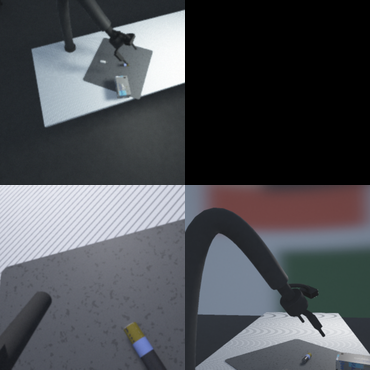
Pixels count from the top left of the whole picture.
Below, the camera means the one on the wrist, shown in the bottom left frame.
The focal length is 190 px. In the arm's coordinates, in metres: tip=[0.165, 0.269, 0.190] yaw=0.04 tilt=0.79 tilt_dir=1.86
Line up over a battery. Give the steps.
Battery: at (143, 348)
Spot straight below the gripper: (143, 322)
Error right in the picture ≈ 0.002 m
Error up in the picture ≈ -0.032 m
Picture right, in the arm's axes = (cos(yaw), sin(yaw)) = (cos(0.04), sin(0.04)) = (0.999, 0.040)
Picture up, in the arm's axes = (-sin(yaw), cos(yaw)) = (-0.040, 0.999)
Move = error right * picture right + error up * picture up = 0.002 * (0.999, 0.040) + (-0.032) * (-0.040, 0.999) = (0.003, -0.032) m
New position = tip + move = (0.165, 0.269) + (0.003, -0.032) = (0.168, 0.237) m
Distance to move = sqrt(0.003^2 + (-0.032)^2) = 0.032 m
Lined up already (within 0.02 m)? 0.032 >= 0.02, so no
